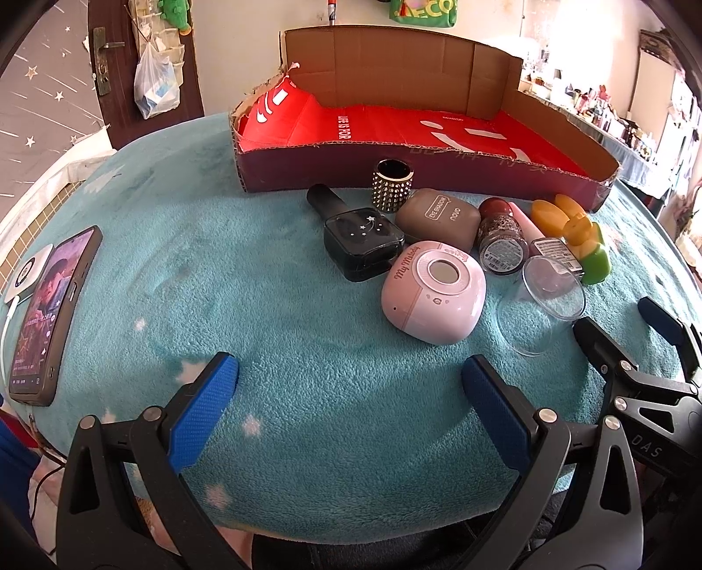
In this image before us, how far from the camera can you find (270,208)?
0.590 ft

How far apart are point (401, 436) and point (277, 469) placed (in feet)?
0.16

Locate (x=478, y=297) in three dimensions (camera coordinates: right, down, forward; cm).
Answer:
(5.6, 0.7, 10.8)

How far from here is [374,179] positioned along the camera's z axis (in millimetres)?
165

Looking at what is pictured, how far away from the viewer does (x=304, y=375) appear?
0.346 ft

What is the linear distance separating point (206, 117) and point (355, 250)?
18.95 inches

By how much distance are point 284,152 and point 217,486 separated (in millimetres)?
186

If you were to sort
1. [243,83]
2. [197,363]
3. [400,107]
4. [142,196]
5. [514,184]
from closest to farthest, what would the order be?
1. [197,363]
2. [514,184]
3. [142,196]
4. [400,107]
5. [243,83]

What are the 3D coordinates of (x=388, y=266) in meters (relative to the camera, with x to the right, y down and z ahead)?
(0.021, -0.007, 0.140)

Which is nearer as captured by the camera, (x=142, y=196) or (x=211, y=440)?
(x=211, y=440)

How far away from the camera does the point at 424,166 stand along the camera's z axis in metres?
0.17

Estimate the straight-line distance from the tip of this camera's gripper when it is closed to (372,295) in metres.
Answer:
0.03

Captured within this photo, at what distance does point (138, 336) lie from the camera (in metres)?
0.11

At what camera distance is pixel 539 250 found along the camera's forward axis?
0.436ft

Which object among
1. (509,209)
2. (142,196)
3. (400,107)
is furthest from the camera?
(400,107)

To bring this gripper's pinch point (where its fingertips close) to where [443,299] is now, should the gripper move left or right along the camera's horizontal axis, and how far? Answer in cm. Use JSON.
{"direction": "right", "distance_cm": 3.8}

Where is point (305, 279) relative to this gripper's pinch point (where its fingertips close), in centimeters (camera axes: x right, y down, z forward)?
(-2.2, -3.5, 0.8)

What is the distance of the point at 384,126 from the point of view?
0.29 m

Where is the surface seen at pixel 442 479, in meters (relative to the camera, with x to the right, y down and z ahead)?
(0.035, 0.075, 0.077)

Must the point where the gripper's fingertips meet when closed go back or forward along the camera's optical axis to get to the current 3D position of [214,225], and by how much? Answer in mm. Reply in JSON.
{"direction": "forward", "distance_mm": 39}

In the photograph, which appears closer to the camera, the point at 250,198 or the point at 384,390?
the point at 384,390

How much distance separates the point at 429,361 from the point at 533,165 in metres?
0.17

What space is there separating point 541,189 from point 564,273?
0.13 m

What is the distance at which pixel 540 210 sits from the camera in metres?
0.17

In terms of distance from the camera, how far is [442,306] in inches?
4.07

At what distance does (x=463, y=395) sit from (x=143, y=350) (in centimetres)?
15.5

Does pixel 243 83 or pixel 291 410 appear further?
pixel 243 83
